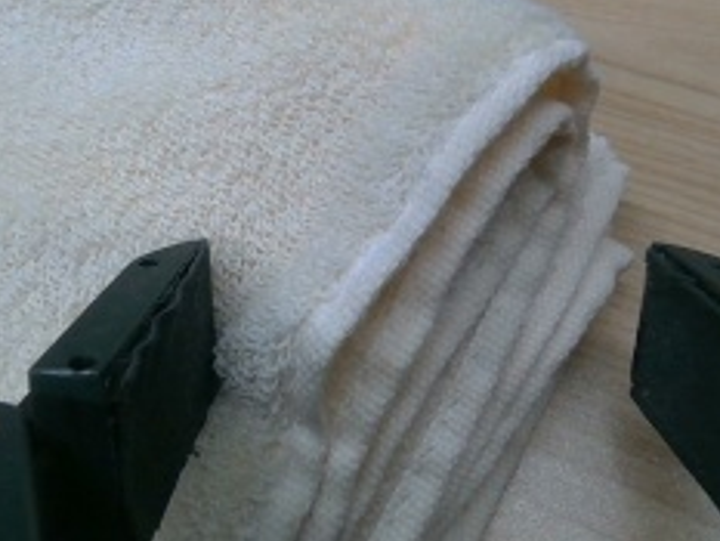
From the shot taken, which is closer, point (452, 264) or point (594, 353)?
point (452, 264)

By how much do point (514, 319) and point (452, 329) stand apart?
0.040ft

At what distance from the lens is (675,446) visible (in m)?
0.087

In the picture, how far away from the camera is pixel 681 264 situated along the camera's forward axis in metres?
0.085

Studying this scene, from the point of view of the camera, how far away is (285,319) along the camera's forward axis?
8.4 cm

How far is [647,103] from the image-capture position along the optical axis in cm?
14.1

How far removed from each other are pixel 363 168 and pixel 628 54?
0.093 meters

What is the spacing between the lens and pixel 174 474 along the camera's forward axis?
69 mm

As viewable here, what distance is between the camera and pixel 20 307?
0.091 meters

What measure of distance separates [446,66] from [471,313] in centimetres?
3.4

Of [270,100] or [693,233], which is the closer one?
[270,100]

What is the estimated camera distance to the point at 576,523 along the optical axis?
108 mm

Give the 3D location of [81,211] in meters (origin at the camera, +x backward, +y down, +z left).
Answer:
(-0.097, -0.009, 0.040)

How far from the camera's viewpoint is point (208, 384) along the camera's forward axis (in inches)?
2.96

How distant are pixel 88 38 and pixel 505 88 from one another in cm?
7.1

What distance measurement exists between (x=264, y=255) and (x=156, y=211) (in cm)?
1.9

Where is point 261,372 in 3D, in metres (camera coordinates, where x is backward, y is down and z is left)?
(-0.082, 0.012, 0.012)

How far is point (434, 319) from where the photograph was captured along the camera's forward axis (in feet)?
0.281

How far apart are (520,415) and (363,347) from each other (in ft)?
0.114

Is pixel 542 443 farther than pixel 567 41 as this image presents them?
Yes

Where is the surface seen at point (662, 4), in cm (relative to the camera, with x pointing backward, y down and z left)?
(-15.2, -6.2, -7.1)
